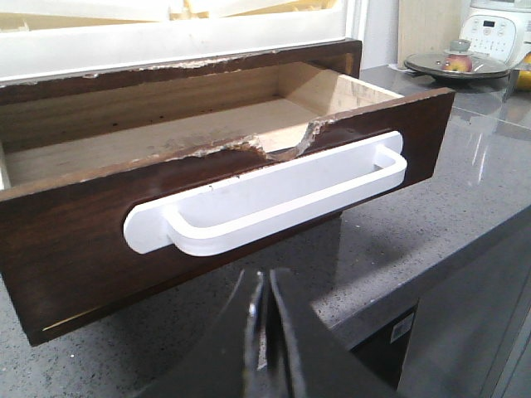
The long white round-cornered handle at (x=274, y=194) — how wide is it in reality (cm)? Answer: It's about 3.9 centimeters across.
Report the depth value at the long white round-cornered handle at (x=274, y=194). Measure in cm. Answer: Maybe 25.0 centimeters.
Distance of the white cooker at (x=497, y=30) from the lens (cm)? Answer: About 120.8 centimeters.
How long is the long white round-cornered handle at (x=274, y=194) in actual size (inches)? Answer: My estimate is 7.1 inches.
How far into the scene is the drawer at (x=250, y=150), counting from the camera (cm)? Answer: The depth is 23.5 centimeters.
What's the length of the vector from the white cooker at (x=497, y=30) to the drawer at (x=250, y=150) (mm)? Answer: About 1265 millimeters apart.
